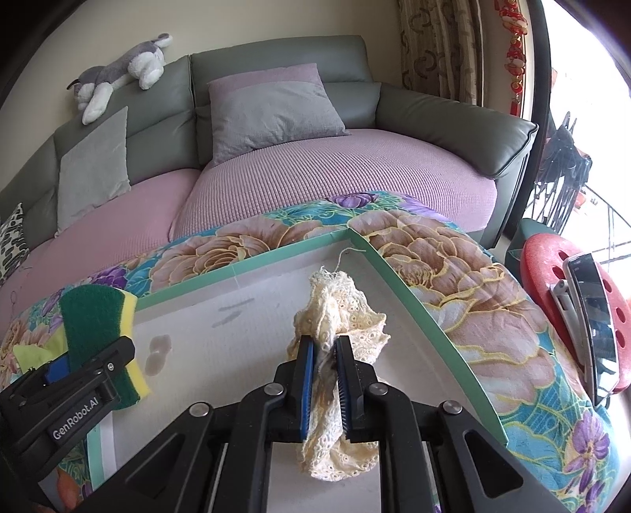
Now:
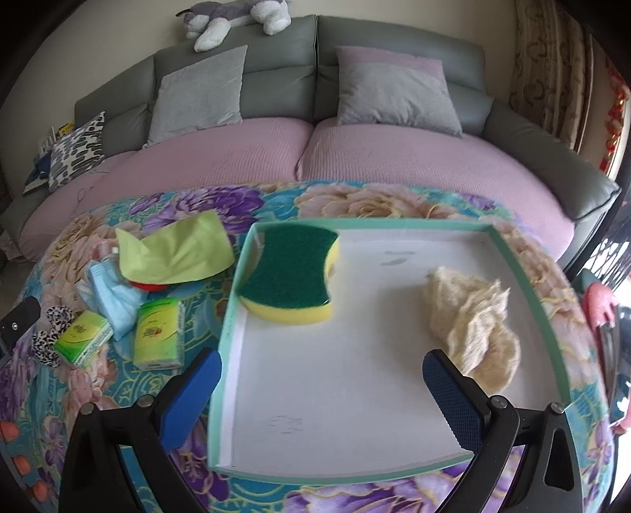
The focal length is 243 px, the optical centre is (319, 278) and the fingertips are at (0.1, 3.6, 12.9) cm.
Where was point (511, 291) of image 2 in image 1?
[389, 307]
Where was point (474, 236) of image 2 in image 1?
[331, 250]
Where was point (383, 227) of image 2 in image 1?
[217, 280]
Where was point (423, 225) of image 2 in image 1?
[262, 261]
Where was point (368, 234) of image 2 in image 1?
[204, 293]
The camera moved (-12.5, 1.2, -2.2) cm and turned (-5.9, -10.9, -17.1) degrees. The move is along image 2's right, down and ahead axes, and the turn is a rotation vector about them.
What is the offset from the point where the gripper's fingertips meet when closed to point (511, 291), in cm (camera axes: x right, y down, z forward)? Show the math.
In image 1: (389, 307)
Lens distortion: too large to triangulate
Depth by eye ≈ 20.8 cm
Right of the camera ≈ 21.3 cm
Down from the camera ≈ 1.4 cm
From the fingertips = (right, down, depth) - fingertips = (21.3, 1.4, 20.8) - (0.1, 3.6, 12.9) = (21.2, -2.2, 7.9) cm
Would the fingertips close on that exact spot? no
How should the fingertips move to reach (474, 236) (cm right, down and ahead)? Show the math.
In image 1: (331, 250)
Lens distortion: too large to triangulate
Depth by eye ≈ 25.6 cm
Right of the camera ≈ 19.3 cm
Down from the camera ≈ -5.3 cm
From the fingertips = (right, down, depth) - fingertips = (19.3, -5.3, 25.6) - (0.1, 3.6, 12.9) = (19.2, -8.9, 12.7) cm
Would the fingertips close on that exact spot? no
